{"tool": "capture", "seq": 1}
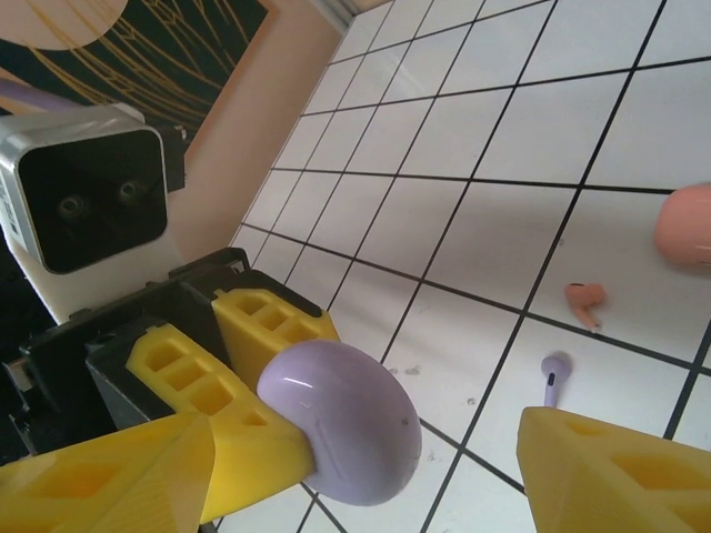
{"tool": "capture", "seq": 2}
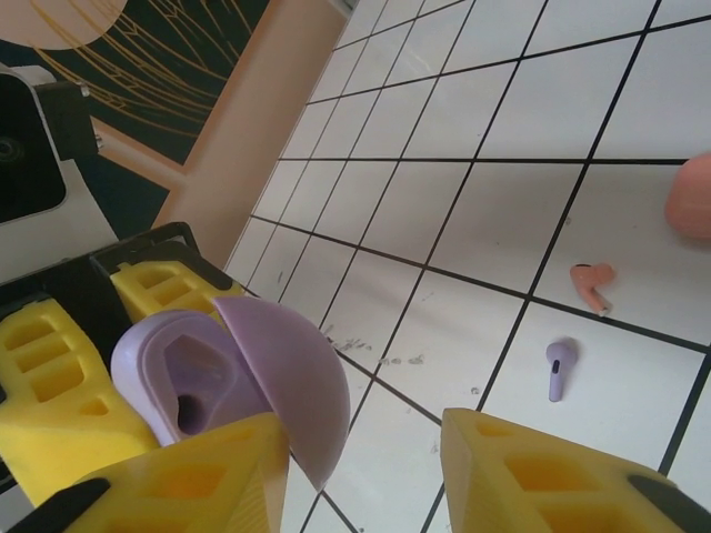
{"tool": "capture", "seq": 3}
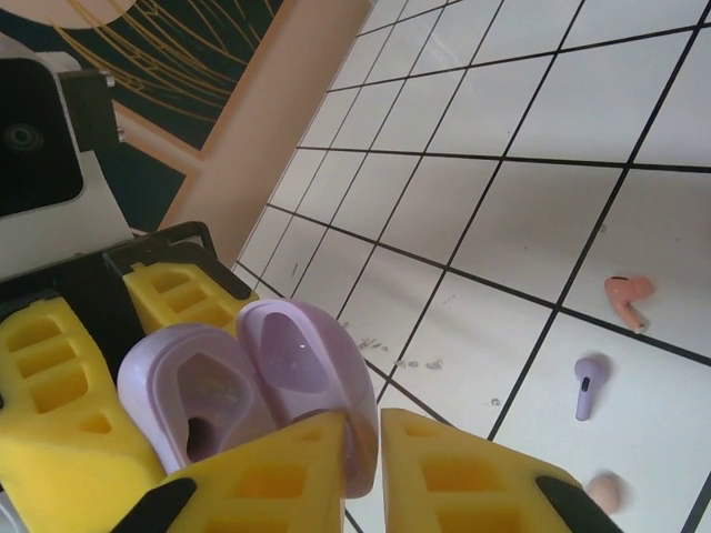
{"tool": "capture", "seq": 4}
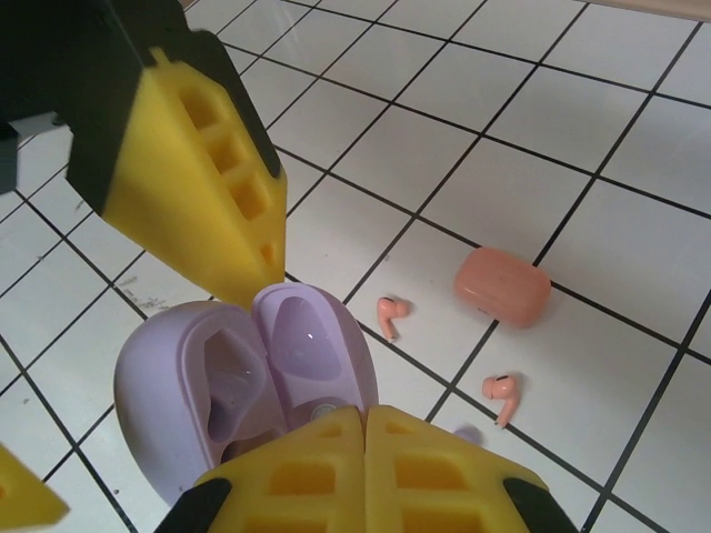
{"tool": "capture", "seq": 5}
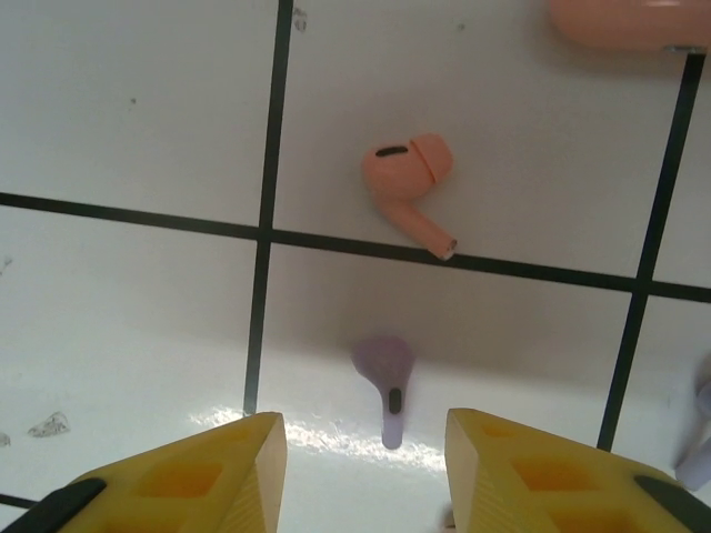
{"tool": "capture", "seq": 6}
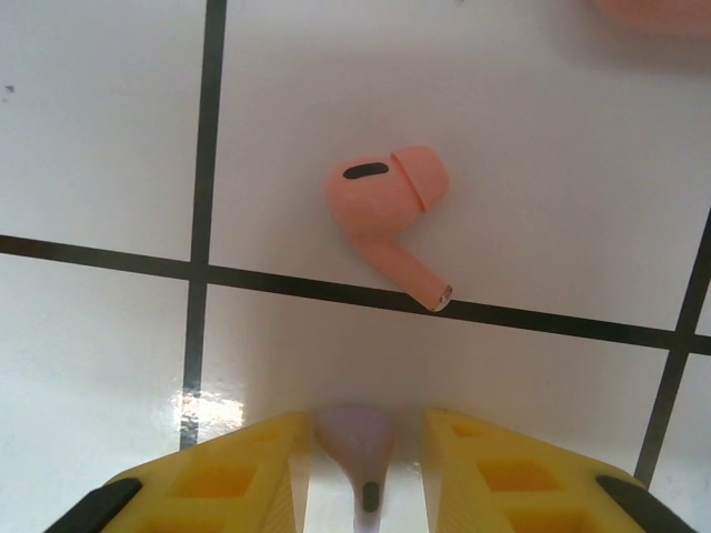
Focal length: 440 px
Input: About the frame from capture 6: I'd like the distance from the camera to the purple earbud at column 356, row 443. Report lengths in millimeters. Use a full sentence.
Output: Along the camera's viewing axis, the purple earbud at column 356, row 443 is 92mm out.
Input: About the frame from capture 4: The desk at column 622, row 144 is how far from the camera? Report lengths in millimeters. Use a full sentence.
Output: The photo places the desk at column 622, row 144 at a depth of 344mm.
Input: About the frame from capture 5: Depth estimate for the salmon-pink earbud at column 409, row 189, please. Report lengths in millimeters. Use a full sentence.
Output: Looking through the camera, the salmon-pink earbud at column 409, row 189 is about 104mm away.
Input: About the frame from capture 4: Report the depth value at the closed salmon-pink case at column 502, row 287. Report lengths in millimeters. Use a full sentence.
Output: From where the picture was taken, the closed salmon-pink case at column 502, row 287 is about 288mm away.
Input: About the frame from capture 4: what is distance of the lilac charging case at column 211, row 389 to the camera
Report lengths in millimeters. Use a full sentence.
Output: The estimated depth of the lilac charging case at column 211, row 389 from the camera is 81mm.
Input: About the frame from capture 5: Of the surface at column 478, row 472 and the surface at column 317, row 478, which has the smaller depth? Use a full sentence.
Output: Between the surface at column 478, row 472 and the surface at column 317, row 478, the lens is nearest to the surface at column 478, row 472.
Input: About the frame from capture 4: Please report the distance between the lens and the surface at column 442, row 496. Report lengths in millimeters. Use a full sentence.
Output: Looking through the camera, the surface at column 442, row 496 is about 58mm away.
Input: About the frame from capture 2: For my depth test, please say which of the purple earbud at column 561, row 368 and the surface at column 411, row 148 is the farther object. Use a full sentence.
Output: Between the purple earbud at column 561, row 368 and the surface at column 411, row 148, the greater distance from the camera belongs to the surface at column 411, row 148.
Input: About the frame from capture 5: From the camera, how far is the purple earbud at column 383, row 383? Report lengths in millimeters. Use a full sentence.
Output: The photo places the purple earbud at column 383, row 383 at a depth of 120mm.
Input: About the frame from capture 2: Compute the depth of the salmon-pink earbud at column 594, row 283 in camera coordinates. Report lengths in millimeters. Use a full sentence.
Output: The camera sees the salmon-pink earbud at column 594, row 283 at a depth of 249mm.
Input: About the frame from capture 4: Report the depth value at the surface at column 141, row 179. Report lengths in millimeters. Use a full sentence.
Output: Along the camera's viewing axis, the surface at column 141, row 179 is 113mm out.
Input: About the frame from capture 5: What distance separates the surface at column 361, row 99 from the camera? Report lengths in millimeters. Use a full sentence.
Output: The estimated depth of the surface at column 361, row 99 from the camera is 112mm.
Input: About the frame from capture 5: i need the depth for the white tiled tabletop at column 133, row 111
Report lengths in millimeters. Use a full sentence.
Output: The depth of the white tiled tabletop at column 133, row 111 is 120mm.
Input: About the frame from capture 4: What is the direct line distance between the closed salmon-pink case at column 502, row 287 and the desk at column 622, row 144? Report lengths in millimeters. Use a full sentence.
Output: The distance from the closed salmon-pink case at column 502, row 287 to the desk at column 622, row 144 is 169mm.
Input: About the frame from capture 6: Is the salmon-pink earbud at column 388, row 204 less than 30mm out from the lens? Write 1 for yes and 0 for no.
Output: 0
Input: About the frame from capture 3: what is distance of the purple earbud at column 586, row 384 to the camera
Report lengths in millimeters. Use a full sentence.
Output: Seen from the camera, the purple earbud at column 586, row 384 lies at a depth of 227mm.
